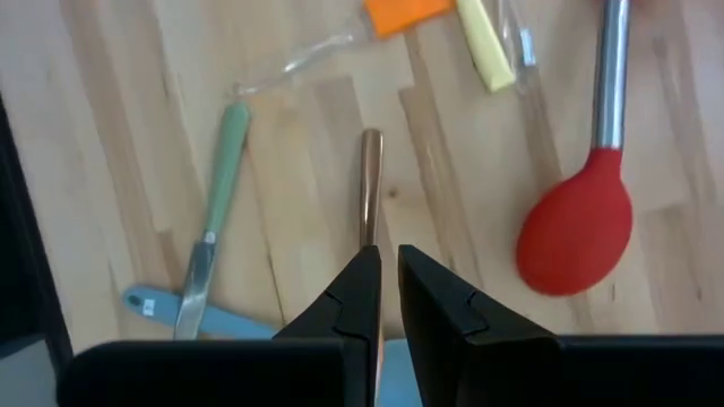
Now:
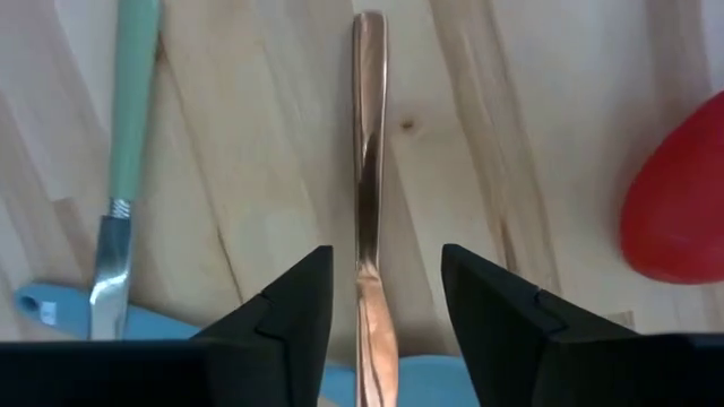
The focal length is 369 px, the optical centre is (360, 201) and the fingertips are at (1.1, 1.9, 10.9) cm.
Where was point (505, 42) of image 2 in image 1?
[450, 149]
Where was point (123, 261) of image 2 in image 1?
[207, 272]
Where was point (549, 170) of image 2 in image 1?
[475, 222]
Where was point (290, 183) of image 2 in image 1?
[318, 225]
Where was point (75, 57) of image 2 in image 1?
[189, 143]
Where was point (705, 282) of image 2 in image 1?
[567, 294]
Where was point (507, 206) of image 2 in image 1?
[451, 243]
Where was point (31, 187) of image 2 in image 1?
[144, 222]
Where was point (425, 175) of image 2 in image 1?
[403, 224]
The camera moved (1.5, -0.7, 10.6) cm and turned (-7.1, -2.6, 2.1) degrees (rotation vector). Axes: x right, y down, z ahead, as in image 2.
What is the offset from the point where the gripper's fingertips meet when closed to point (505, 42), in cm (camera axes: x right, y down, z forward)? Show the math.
Same point in image 1: (450, 149)
Lens distortion: small
Corrected for the turn = (450, 149) rotated by (7.1, 2.6, -2.1) degrees = (468, 97)
Disparity in y = 97 − 42 = 55 px
Pixels from centre = 97 − 201 = -104 px
Depth = (focal length × move down − pixels from centre × move ahead) ÷ disparity = (369 × (-0.7) − (-104) × 10.6) ÷ 55 = (-258.3 − (-1102.4)) ÷ 55 = 844.1 ÷ 55 = 15.3 cm
Right of the camera = (x − centre x) × depth ÷ focal length = (505 − 360) × 15.3 ÷ 369 = 6.0 cm
Down from the camera = (y − centre y) × depth ÷ focal length = (42 − 201) × 15.3 ÷ 369 = -6.6 cm
Offset = (right, down, depth) − fingertips = (6.0, -6.6, 15.3) − (1.1, 1.9, 10.9) = (4.9, -8.5, 4.4) cm
Between the fingers? no
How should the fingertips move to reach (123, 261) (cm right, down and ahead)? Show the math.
Same point in image 1: (207, 272)
Lens distortion: small
Corrected for the turn = (207, 272) rotated by (7.1, 2.6, -2.1) degrees = (230, 230)
Disparity in x = 230 − 123 = 107 px
Pixels from centre = 230 − 360 = -130 px
Depth = (focal length × move right − pixels from centre × move ahead) ÷ disparity = (369 × 1.5 − (-130) × 10.6) ÷ 107 = (553.5 − (-1378)) ÷ 107 = 1931.5 ÷ 107 = 18.1 cm
Right of the camera ≈ -11.8 cm
Down from the camera ≈ 3.0 cm
Offset = (right, down, depth) − fingertips = (-11.8, 3.0, 18.1) − (1.1, 1.9, 10.9) = (-12.9, 1.1, 7.2) cm
Between the fingers? no
